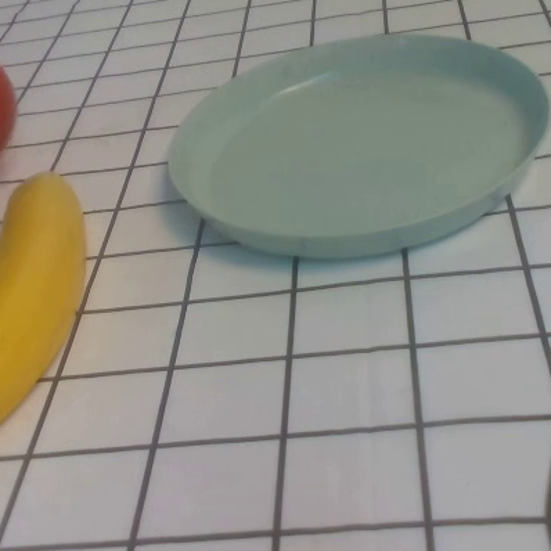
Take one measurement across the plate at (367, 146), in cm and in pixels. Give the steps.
True size ≈ 20.6 cm
Edge pixels: (171, 176), (549, 118)
Apparent size = √((549 - 171)² + (176 - 118)²) = 382 px
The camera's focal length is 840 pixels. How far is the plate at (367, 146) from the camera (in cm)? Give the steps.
Distance from the camera = focal length × true size / apparent size = 840 × 20.6 / 382 = 45.3 cm
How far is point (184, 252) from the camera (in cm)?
44.0
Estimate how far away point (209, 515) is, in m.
0.306
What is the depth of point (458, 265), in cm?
39.2
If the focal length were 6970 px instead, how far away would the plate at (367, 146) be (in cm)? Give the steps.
Distance from the camera = focal length × true size / apparent size = 6970 × 20.6 / 382 = 375.9 cm
